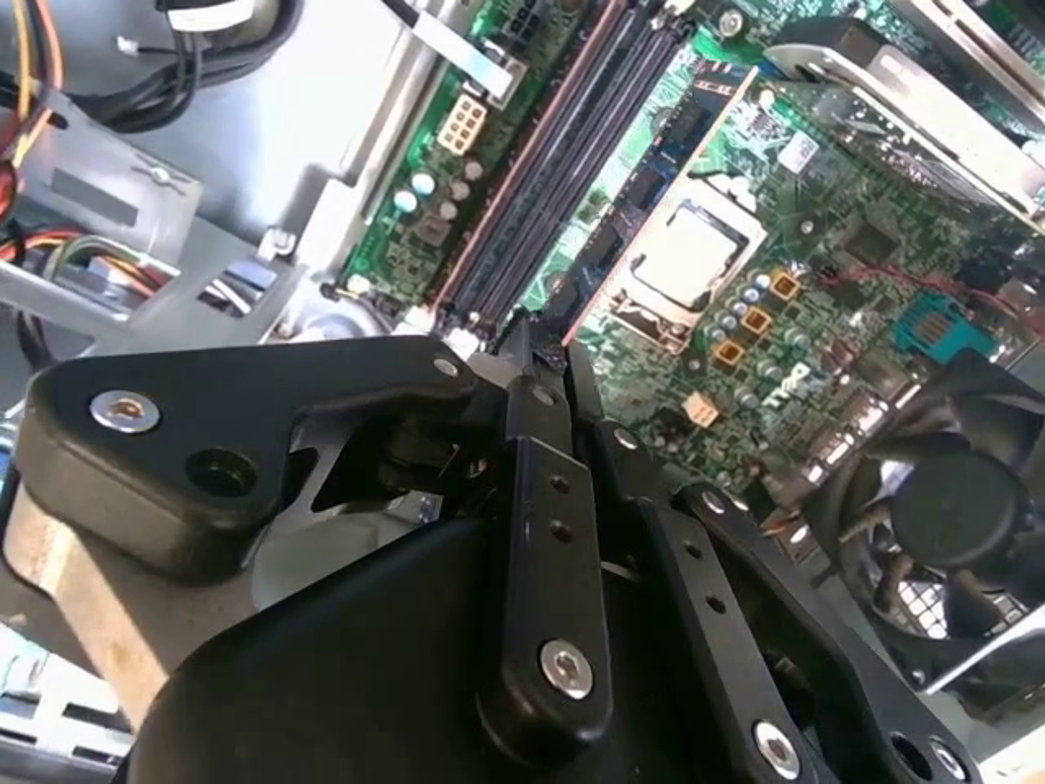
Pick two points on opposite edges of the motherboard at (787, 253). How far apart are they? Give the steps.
Physical span ≈ 27.7 cm
Edges: (351, 253), (1034, 253)
Apparent span = 1034 − 351 = 683 px
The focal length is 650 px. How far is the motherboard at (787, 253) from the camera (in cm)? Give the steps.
Depth = focal length × physical span / apparent span = 650 × 27.7 / 683 = 26.4 cm
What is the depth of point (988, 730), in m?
0.20
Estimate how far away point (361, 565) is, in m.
0.07
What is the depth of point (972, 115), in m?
0.18
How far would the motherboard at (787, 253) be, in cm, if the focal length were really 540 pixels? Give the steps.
Depth = focal length × physical span / apparent span = 540 × 27.7 / 683 = 21.9 cm
